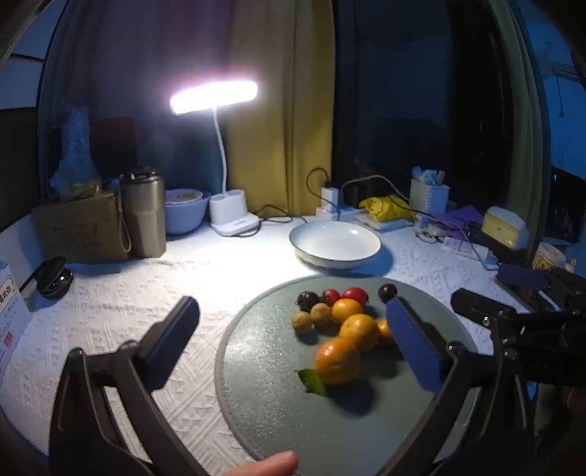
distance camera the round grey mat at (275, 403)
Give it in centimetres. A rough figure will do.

16 centimeters

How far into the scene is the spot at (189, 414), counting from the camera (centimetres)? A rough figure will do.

14 centimeters

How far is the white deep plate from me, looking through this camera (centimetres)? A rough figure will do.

47 centimeters

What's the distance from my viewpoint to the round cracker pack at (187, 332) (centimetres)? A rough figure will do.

This image doesn't seem to have a round cracker pack in it.

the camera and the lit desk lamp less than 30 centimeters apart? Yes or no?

No

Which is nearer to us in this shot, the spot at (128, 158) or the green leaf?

The green leaf

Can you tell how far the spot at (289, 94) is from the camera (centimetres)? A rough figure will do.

45 centimeters

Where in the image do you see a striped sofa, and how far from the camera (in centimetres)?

I can't tell, because I don't see any striped sofa.

